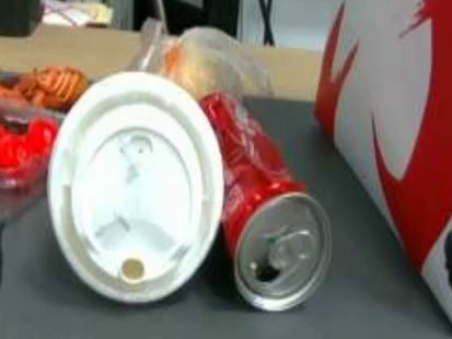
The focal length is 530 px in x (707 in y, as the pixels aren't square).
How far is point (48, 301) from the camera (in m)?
0.282
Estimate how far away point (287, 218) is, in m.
0.271
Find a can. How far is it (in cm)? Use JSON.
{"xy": [275, 223], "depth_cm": 27.1}
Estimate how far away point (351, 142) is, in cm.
41.7
